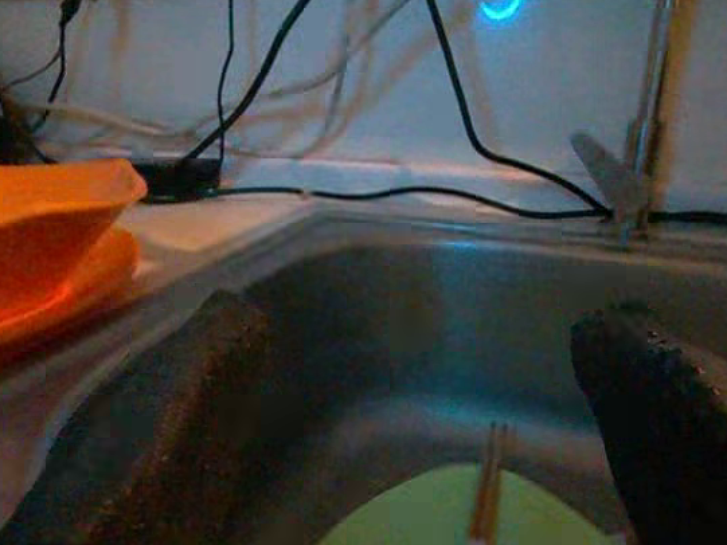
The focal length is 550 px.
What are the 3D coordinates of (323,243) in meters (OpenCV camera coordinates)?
(-0.031, -0.023, 0.427)

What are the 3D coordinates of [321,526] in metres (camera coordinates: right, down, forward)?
(-0.028, 0.172, 0.361)

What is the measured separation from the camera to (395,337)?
1.489 ft

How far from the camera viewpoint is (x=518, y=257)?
42.7 cm

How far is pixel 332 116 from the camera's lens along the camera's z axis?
1.744ft

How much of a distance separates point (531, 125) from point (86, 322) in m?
0.38

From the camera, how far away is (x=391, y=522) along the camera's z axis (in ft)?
1.17

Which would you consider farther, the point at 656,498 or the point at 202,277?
the point at 202,277

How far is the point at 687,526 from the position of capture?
0.220ft

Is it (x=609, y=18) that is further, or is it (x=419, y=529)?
(x=609, y=18)

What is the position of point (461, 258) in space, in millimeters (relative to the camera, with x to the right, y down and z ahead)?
(81, -12, 439)

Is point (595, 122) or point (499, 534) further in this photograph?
point (595, 122)

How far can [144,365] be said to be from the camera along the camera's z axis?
7.3 centimetres

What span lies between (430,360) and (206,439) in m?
0.40

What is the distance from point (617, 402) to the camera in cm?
8.3

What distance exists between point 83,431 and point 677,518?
76 mm

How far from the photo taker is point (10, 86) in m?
0.66

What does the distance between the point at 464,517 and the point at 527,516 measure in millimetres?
43

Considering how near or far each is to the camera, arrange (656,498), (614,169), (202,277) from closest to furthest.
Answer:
(656,498), (202,277), (614,169)

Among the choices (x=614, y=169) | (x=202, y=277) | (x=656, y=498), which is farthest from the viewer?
(x=614, y=169)

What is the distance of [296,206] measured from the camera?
1.710 ft

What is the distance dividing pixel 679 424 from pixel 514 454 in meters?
0.38

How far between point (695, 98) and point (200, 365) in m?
0.48
